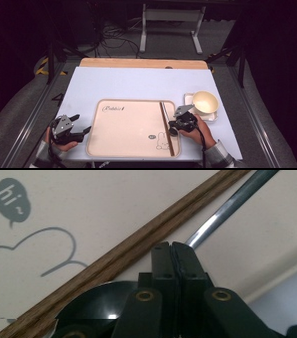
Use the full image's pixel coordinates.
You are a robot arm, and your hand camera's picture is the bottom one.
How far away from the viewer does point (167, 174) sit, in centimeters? 12.9 centimeters
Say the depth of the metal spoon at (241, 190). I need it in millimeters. 125 millimeters
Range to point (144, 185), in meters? 0.128 meters
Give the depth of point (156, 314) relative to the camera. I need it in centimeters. 6.2 centimeters
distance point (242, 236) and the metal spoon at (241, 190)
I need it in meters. 0.029 meters
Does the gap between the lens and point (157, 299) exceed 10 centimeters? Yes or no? no
